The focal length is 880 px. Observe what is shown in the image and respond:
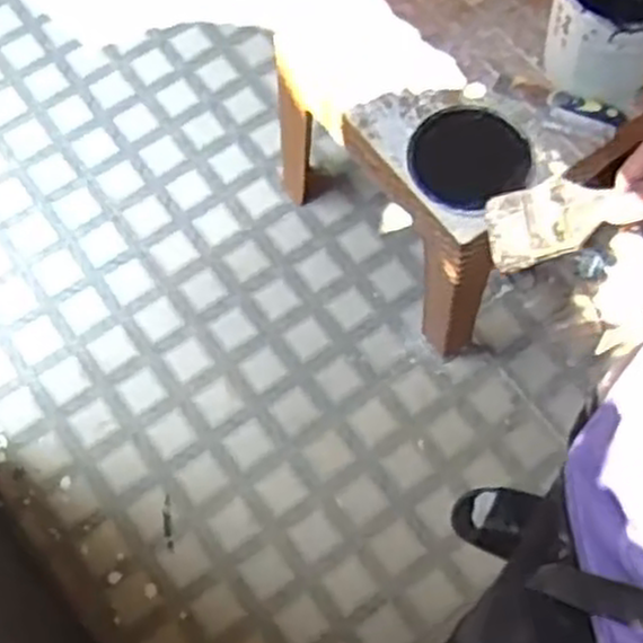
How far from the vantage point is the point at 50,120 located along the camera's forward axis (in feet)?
6.338

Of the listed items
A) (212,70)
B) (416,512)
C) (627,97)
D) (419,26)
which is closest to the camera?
(627,97)

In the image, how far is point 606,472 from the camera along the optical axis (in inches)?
23.34

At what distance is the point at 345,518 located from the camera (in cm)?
156.2

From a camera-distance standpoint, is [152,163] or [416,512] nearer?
[416,512]

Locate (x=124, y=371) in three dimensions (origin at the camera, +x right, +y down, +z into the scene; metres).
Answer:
(-0.371, 0.095, 1.688)

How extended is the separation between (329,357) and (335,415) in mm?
115

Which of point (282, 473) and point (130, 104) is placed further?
point (130, 104)

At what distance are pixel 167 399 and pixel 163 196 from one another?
44.4cm

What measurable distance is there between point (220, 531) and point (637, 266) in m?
0.911

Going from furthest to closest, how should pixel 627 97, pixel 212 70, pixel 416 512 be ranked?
pixel 212 70
pixel 416 512
pixel 627 97

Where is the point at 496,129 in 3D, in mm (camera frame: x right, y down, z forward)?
(262, -288, 1306)

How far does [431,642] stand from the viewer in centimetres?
146.1

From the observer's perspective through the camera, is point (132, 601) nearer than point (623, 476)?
No

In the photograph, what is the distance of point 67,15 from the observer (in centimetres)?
205.9

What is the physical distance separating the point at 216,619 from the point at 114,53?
1.255m

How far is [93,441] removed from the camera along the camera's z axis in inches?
64.51

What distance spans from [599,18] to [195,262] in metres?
0.926

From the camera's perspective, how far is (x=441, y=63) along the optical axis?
1.369 m

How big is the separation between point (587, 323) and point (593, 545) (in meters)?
1.119

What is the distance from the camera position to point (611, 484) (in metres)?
0.585

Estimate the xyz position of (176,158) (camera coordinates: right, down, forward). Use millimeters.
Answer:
(-306, -345, 1879)

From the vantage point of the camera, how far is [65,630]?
147.5cm
